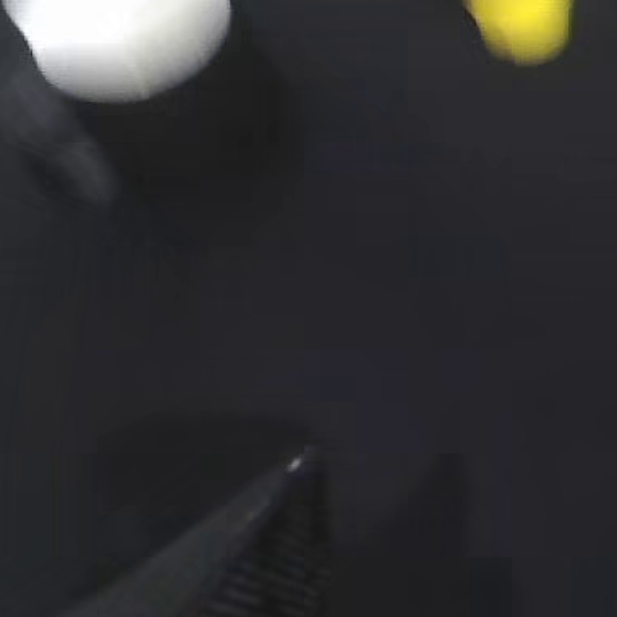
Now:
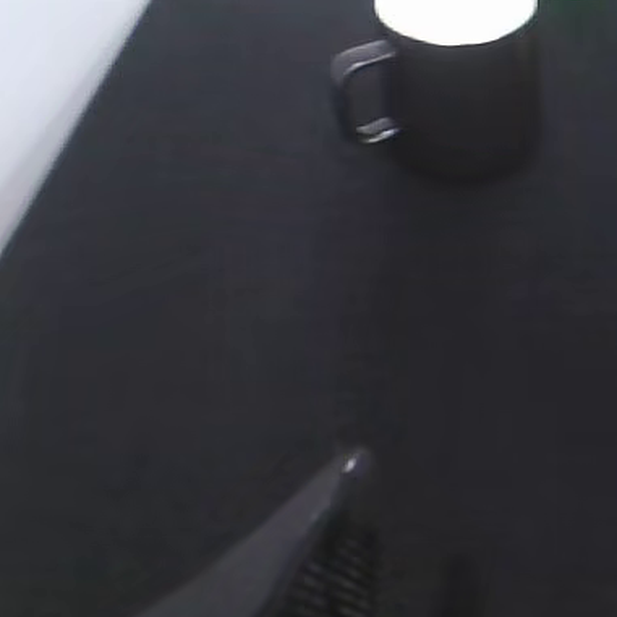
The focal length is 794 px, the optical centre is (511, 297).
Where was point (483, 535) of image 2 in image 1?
[349, 599]
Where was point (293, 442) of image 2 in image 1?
[117, 570]
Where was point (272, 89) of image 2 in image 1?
out of view
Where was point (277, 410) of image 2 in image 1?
[85, 538]
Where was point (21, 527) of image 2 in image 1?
out of view
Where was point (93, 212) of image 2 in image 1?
out of view
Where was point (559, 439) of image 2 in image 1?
[399, 463]
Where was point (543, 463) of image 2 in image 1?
[389, 497]
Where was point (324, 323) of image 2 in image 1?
[103, 412]
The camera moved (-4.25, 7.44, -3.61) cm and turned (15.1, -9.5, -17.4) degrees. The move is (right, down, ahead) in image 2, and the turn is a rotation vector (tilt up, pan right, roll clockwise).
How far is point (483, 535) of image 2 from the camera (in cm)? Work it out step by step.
Match in image 1: (349, 599)
Lens distortion: small
Corrected for the turn = (349, 599) rotated by (-15.1, 9.5, 17.4) degrees = (344, 801)
Parallax in y = 801 - 535 = 266 px
Pixels from centre = 801 - 297 = 504 px
Depth = (focal length * move down - pixels from centre * move ahead) / parallax = (794 * 7.44 - 504 * (-3.61)) / 266 = (5907.36 - (-1819.44)) / 266 = 7726.8 / 266 = 29.0 cm
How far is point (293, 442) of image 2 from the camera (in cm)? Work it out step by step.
Match in image 1: (117, 570)
Lens distortion: small
Corrected for the turn = (117, 570) rotated by (-15.1, 9.5, 17.4) degrees = (140, 674)
Parallax in y = 674 - 442 = 232 px
Pixels from centre = 674 - 297 = 377 px
Depth = (focal length * move down - pixels from centre * move ahead) / parallax = (794 * 7.44 - 377 * (-3.61)) / 232 = (5907.36 - (-1360.97)) / 232 = 7268.33 / 232 = 31.3 cm
